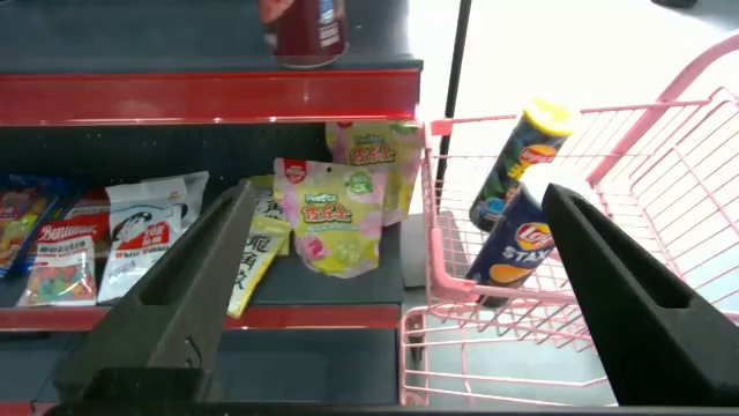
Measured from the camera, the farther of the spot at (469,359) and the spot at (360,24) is the spot at (469,359).
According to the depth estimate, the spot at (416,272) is 121.0 centimeters from the camera.
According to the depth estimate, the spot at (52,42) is 34.0 centimeters from the camera.
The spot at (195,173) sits 77.5 centimeters from the camera.
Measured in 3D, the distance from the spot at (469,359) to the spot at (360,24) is 99.1 centimeters.
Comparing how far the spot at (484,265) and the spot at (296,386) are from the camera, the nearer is the spot at (484,265).
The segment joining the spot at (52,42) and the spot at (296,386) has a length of 82.2 centimeters.
